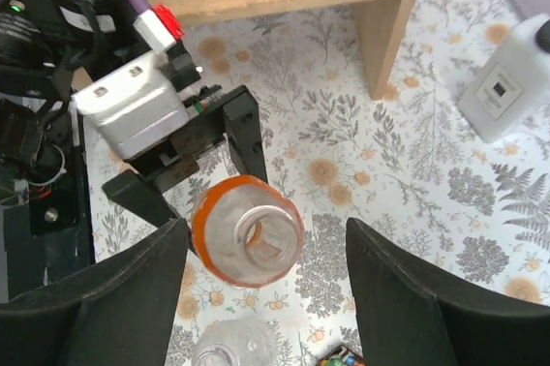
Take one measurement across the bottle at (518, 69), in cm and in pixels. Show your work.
True size: about 7.5 cm
Edge pixels: (499, 47), (544, 99)
Size in pixels = sqrt((544 - 499)^2 + (99 - 47)^2) = 69 px
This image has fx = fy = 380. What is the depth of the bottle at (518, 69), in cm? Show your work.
Depth = focal length * true size / size in pixels = 380 * 7.5 / 69 = 41.3 cm
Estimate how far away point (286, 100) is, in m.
0.58
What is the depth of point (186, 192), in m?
0.54
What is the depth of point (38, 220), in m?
0.55
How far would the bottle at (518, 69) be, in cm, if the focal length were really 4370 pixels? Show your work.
Depth = focal length * true size / size in pixels = 4370 * 7.5 / 69 = 475.0 cm
